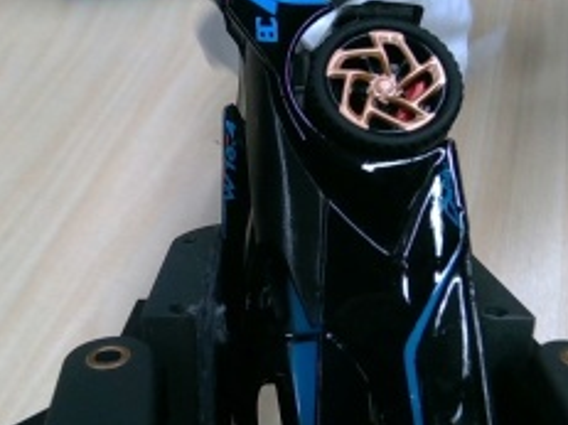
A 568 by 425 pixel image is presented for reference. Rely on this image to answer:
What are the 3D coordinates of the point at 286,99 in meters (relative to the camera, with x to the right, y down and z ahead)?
(0.000, -0.016, 0.078)

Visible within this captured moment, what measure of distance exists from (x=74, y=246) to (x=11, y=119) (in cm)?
8.3

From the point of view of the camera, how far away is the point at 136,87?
0.252 meters

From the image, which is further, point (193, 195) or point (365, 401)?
point (193, 195)

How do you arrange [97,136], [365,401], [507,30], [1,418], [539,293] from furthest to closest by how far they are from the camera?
[507,30]
[97,136]
[539,293]
[1,418]
[365,401]

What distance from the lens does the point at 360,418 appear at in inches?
2.73

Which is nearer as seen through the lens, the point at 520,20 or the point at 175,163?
the point at 175,163

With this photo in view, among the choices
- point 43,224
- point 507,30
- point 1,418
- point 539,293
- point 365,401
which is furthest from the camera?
point 507,30

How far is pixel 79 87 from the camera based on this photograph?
25.3 centimetres

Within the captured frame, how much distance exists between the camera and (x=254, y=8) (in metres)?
0.081

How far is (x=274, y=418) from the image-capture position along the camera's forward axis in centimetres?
7.3

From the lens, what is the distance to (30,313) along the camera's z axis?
187 millimetres

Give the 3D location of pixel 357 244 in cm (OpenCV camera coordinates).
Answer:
(1.0, 0.4, 7.4)

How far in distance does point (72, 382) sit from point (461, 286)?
0.051 m

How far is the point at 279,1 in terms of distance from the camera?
0.082 meters

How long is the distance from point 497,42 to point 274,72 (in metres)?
0.219

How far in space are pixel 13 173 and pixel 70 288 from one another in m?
0.066

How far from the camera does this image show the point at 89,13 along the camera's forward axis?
0.287 m

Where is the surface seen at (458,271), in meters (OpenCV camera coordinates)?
(0.024, 0.008, 0.073)

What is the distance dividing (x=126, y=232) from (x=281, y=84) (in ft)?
0.470

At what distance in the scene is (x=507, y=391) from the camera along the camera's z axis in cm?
7.4

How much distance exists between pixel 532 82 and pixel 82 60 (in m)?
0.214

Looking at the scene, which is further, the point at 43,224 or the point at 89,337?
the point at 43,224
